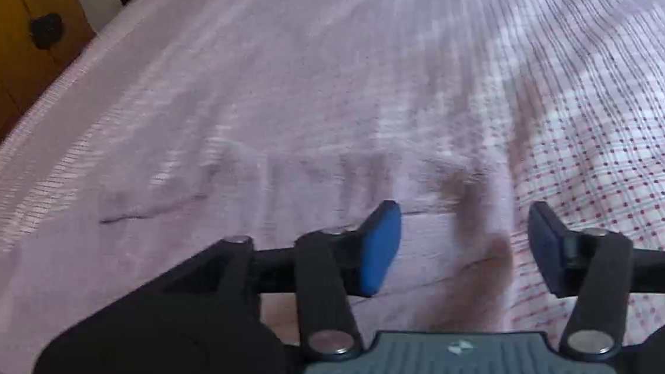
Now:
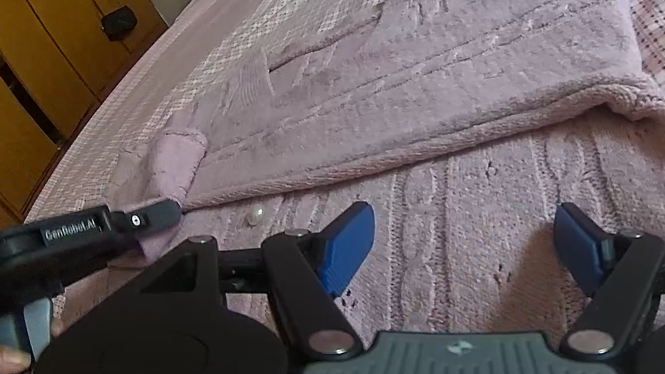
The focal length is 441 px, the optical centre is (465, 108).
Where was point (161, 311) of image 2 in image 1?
on the gripper
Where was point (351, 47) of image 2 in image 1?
[170, 236]
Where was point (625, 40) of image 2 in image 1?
out of view
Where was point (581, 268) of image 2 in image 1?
on the gripper
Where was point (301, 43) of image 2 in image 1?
[132, 194]
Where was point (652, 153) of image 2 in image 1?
out of view
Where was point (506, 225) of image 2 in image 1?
out of view
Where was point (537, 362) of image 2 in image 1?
on the gripper
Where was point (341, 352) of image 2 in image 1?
on the gripper
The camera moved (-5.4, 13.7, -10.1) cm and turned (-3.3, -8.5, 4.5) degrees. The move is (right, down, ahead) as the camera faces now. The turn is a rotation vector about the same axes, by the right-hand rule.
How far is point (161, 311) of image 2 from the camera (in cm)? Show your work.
Same point in image 1: it moves with the camera, so can't triangulate
Depth ≈ 5.3 cm
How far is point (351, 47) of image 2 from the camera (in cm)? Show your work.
Same point in image 1: (170, 236)
Lens distortion: too large to triangulate
Depth ≈ 36.8 cm
